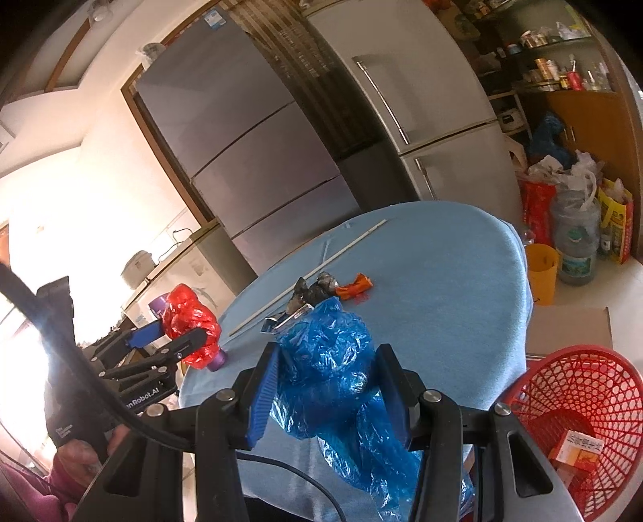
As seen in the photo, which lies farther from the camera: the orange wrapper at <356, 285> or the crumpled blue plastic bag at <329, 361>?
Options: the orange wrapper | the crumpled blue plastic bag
the orange wrapper
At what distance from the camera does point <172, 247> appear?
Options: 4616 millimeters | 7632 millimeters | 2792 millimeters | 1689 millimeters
1689 millimeters
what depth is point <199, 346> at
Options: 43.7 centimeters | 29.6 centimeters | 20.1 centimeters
20.1 centimeters
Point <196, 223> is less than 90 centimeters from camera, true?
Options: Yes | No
No
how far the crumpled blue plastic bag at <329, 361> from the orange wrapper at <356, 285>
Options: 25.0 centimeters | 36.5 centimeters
36.5 centimeters
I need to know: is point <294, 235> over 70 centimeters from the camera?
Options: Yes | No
Yes
